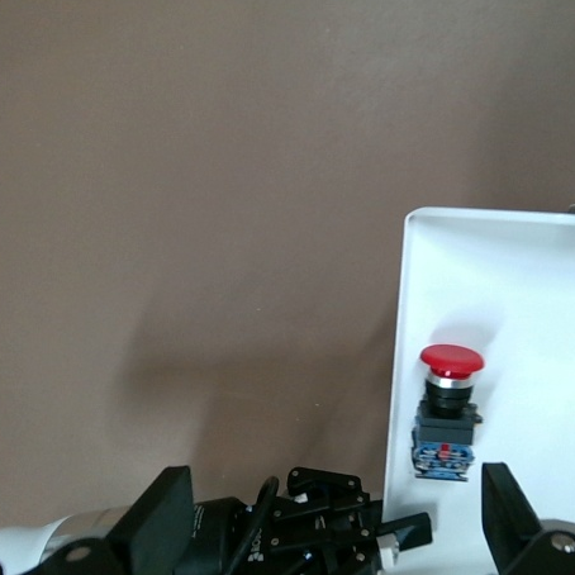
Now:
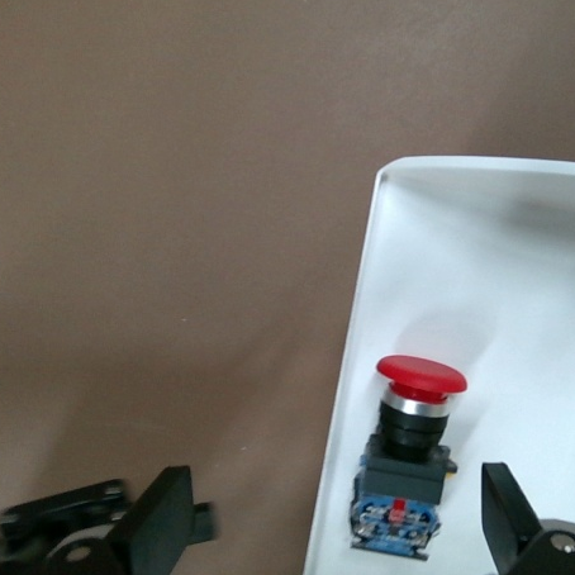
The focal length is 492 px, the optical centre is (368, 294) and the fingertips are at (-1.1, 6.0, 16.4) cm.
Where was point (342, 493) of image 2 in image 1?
[404, 442]
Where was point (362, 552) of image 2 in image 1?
[423, 480]
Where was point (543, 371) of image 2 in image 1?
[540, 345]
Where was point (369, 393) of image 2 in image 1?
[416, 372]
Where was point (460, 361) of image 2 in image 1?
[478, 344]
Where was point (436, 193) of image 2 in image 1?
[454, 221]
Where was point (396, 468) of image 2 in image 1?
[440, 423]
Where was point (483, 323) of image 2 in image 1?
[493, 315]
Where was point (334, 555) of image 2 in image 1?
[404, 483]
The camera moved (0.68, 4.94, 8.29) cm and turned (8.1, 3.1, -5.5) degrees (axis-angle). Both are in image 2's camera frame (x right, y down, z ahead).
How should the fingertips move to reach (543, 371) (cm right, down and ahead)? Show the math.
Match in image 1: (540, 345)
Lens distortion: small
Corrected for the turn = (540, 345) rotated by (-8.1, -3.1, 5.5) degrees = (506, 431)
Parallax in y = 431 − 371 = 60 px
Pixels from centre = 431 − 294 = 137 px
Depth = (focal length × move down − pixels from centre × move ahead) / parallax = (492 × 4.94 − 137 × 8.29) / 60 = (2430.48 − 1135.73) / 60 = 1294.75 / 60 = 21.6 cm
Right of the camera = (x − centre x) × depth / focal length = (543 − 368) × 21.6 / 492 = 7.7 cm
Down from the camera = (y − centre y) × depth / focal length = (371 − 294) × 21.6 / 492 = 3.4 cm
From the fingertips = (right, down, depth) − fingertips = (7.7, 3.4, 21.6) − (-1.1, 6.0, 16.4) = (8.8, -2.6, 5.2) cm
Would the fingertips close on that exact spot? no
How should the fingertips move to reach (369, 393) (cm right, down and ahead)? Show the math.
Match in image 1: (416, 372)
Lens distortion: small
Corrected for the turn = (416, 372) rotated by (-8.1, -3.1, 5.5) degrees = (379, 448)
Parallax in y = 448 − 393 = 55 px
Pixels from centre = 448 − 294 = 154 px
Depth = (focal length × move down − pixels from centre × move ahead) / parallax = (492 × 4.94 − 154 × 8.29) / 55 = (2430.48 − 1276.66) / 55 = 1153.82 / 55 = 21.0 cm
Right of the camera = (x − centre x) × depth / focal length = (369 − 368) × 21.0 / 492 = 0.0 cm
Down from the camera = (y − centre y) × depth / focal length = (393 − 294) × 21.0 / 492 = 4.2 cm
From the fingertips = (right, down, depth) − fingertips = (0.0, 4.2, 21.0) − (-1.1, 6.0, 16.4) = (1.1, -1.8, 4.6) cm
Would the fingertips close on that exact spot? no
